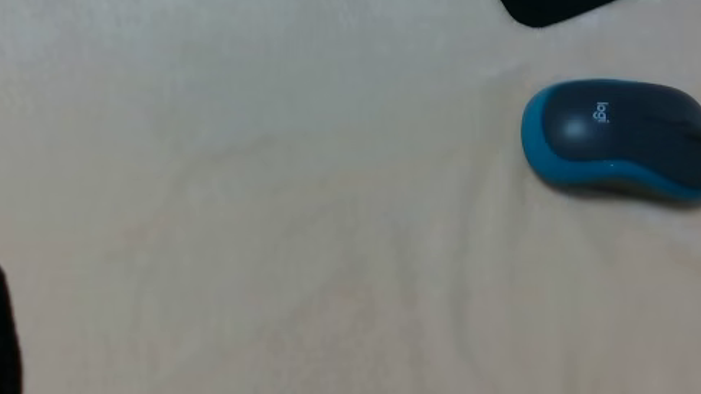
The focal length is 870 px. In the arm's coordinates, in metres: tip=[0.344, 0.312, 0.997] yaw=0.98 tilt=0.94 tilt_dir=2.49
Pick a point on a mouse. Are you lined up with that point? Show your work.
Mouse: pixel (618, 136)
Spot straight below the gripper: below the picture
Error right in the picture ≈ 0.144 m
Error up in the picture ≈ 0.157 m
Picture right, in the arm's axes = (cos(yaw), sin(yaw)) = (cos(0.98), sin(0.98)) = (0.557, 0.830)
Picture up, in the arm's axes = (-sin(yaw), cos(yaw)) = (-0.830, 0.557)
Move = error right × picture right + error up × picture up = 0.144 × (0.557, 0.830) + 0.157 × (-0.830, 0.557) = (-0.050, 0.207) m
Target = tip + move = (0.344, 0.312) + (-0.050, 0.207) = (0.294, 0.519) m
Length of the move = √((-0.050)² + 0.207²) = 0.213 m
Lined up (within 0.02 m)? 0.213 ≥ 0.02, so no
